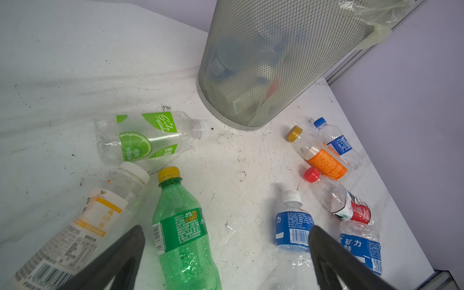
How big is the sideways gap from the hand to the green soda bottle near column 184, row 235, and which way? I need it in inches.
Answer: 1.8 in left
How much reach is still needed along the approach axis to get level with the green soda bottle near column 184, row 235? I need it in inches.
Answer: approximately 2.3 in
